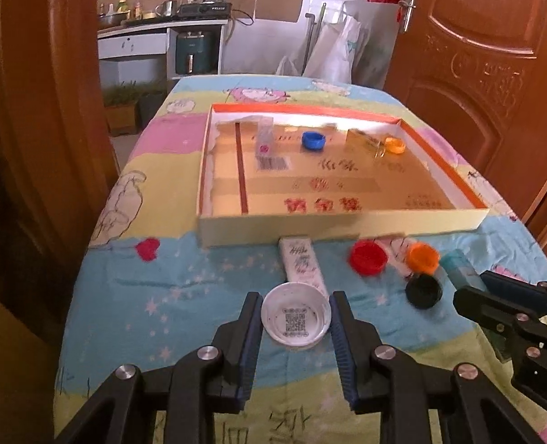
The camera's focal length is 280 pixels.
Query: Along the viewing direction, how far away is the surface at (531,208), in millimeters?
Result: 453
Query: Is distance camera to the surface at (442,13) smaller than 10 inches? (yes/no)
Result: no
